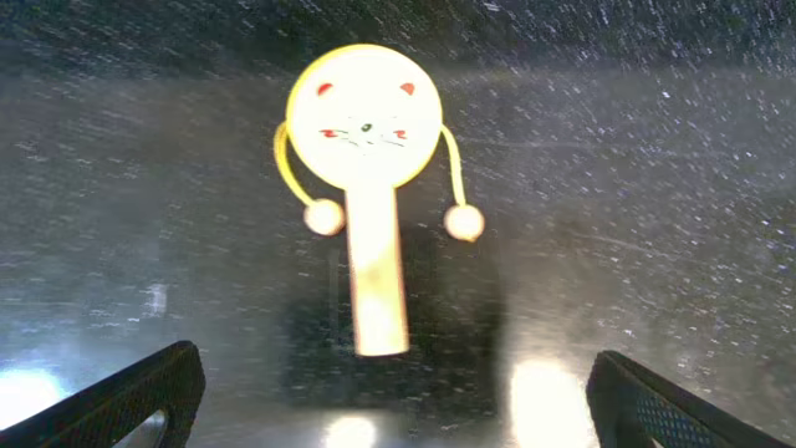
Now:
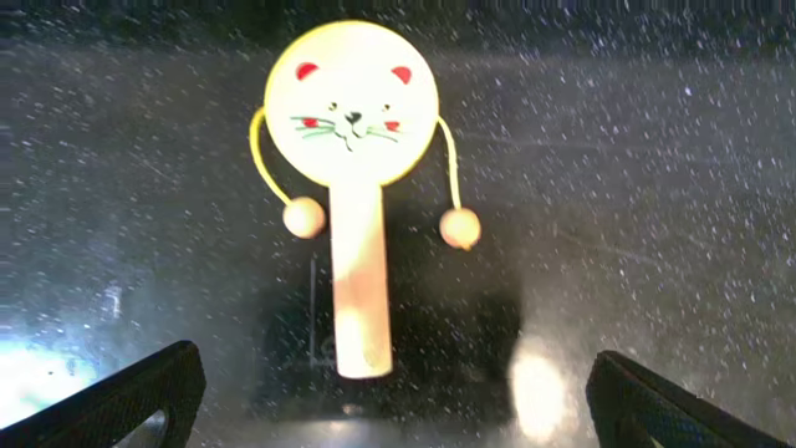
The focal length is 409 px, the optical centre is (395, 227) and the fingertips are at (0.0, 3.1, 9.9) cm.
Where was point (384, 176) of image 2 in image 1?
[396, 178]
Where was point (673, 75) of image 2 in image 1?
[651, 80]
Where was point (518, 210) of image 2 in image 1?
[516, 206]
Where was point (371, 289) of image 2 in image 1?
[387, 278]
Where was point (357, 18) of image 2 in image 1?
[367, 42]
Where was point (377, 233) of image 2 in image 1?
[391, 228]
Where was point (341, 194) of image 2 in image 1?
[357, 195]
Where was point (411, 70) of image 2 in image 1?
[415, 85]
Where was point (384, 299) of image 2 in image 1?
[399, 286]
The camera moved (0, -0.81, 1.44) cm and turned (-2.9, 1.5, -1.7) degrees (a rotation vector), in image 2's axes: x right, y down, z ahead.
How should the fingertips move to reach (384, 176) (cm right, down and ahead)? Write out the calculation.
In image 1: (396, 178)
Lens distortion: small
With the camera's turn undone = (396, 178) rotated by (2.9, -1.5, 1.7) degrees = (387, 157)
Parallax in y = 157 - 176 = -19 px
Pixels from centre = 157 - 227 = -70 px
Depth = (focal length * move down - pixels from centre * move ahead) / parallax = (409 * (-0.81) - (-70) * 1.44) / (-19) = (-331.29 - (-100.8)) / (-19) = -230.49 / (-19) = 12.1 cm
Right of the camera = (x - centre x) * depth / focal length = (384 - 395) * 12.1 / 409 = -0.3 cm
Down from the camera = (y - centre y) * depth / focal length = (176 - 227) * 12.1 / 409 = -1.5 cm
Offset = (right, down, depth) - fingertips = (-0.3, -1.5, 12.1) - (0.0, 3.1, 9.9) = (-0.3, -4.6, 2.2) cm
Would the fingertips close on that exact spot? no
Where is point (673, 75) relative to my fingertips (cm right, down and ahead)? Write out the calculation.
In image 1: (651, 80)
Lens distortion: small
With the camera's turn undone = (651, 80) rotated by (2.9, -1.5, 1.7) degrees = (646, 66)
Parallax in x = 646 - 673 = -27 px
Pixels from centre = 646 - 395 = 251 px
Depth = (focal length * move right - pixels from centre * move ahead) / parallax = (409 * 0 - 251 * 1.44) / (-27) = (0 - 361.44) / (-27) = -361.44 / (-27) = 13.4 cm
Right of the camera ≈ 9.2 cm
Down from the camera ≈ -5.1 cm
Offset = (right, down, depth) - fingertips = (9.2, -5.1, 13.4) - (0.0, 3.1, 9.9) = (9.2, -8.2, 3.5) cm
Would the fingertips close on that exact spot? no
